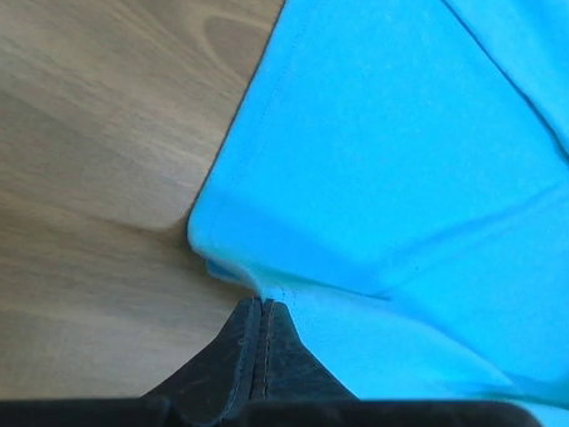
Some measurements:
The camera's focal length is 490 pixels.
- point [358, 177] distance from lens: 26.6 centimeters.
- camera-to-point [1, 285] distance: 17.6 centimeters.
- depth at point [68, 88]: 18.0 centimeters.
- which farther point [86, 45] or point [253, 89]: Point [253, 89].
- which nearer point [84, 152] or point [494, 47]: Point [84, 152].
